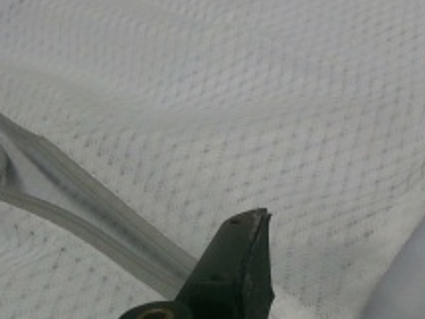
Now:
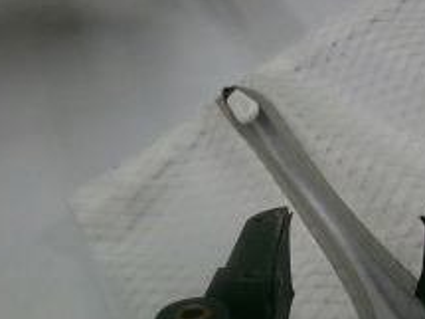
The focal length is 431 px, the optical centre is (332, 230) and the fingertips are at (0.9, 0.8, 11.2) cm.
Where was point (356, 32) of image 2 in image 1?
[14, 2]
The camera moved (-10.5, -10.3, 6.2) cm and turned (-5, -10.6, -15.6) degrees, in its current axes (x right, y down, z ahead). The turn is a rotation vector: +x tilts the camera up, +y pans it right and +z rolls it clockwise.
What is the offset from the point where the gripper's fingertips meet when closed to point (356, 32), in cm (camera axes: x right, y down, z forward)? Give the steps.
Same point in image 1: (14, 2)
Lens distortion: small
Without the rotation = (14, 2) rotated by (5, 10.6, 15.6) degrees = (180, -88)
Shift in x = 180 - 356 = -176 px
Pixels from centre = 180 - 332 = -152 px
Depth = (focal length × move right - pixels from centre × move ahead) / shift = (431 × (-10.5) - (-152) × 6.2) / (-176) = (-4525.5 - (-942.4)) / (-176) = -3583.1 / (-176) = 20.4 cm
Right of the camera = (x - centre x) × depth / focal length = (356 - 332) × 20.4 / 431 = 1.1 cm
Down from the camera = (y - centre y) × depth / focal length = (32 - 230) × 20.4 / 431 = -9.4 cm
Offset = (right, down, depth) - fingertips = (1.1, -9.4, 20.4) - (0.9, 0.8, 11.2) = (0.2, -10.2, 9.2) cm
Would closing now pinch that exact spot? no
